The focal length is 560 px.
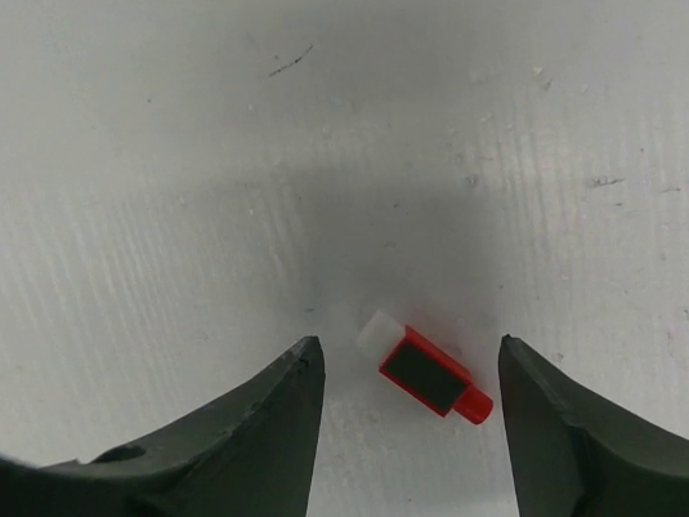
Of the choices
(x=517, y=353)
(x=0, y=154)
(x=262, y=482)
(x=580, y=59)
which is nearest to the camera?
(x=262, y=482)

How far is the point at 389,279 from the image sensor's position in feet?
0.520

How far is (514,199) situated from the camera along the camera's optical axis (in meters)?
0.150

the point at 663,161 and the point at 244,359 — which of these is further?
the point at 244,359

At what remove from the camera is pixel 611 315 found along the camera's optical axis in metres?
0.152

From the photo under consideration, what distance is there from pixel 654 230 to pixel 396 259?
0.242ft

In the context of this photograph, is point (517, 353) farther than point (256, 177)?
No

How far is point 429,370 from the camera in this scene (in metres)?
0.152

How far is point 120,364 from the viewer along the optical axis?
6.79 inches

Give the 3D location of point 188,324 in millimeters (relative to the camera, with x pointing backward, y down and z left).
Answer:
(-168, 19, 44)

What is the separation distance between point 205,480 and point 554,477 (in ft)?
0.176

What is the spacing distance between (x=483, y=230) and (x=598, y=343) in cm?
4.8

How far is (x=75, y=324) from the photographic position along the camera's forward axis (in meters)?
0.172

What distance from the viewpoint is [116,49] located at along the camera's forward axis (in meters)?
0.156

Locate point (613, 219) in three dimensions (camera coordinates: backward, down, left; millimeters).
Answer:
(-148, -11, -75)

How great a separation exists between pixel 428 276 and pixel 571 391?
0.214 ft

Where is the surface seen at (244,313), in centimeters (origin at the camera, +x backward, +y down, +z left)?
(-16.5, 1.6, 2.8)

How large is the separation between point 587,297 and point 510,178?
0.041 m

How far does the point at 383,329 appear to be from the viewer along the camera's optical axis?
0.160 meters

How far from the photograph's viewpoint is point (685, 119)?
0.462ft

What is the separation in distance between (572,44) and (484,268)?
6.4cm

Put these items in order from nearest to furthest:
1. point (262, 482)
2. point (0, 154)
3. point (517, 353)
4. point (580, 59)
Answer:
point (262, 482)
point (517, 353)
point (580, 59)
point (0, 154)

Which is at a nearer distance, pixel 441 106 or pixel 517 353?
pixel 517 353
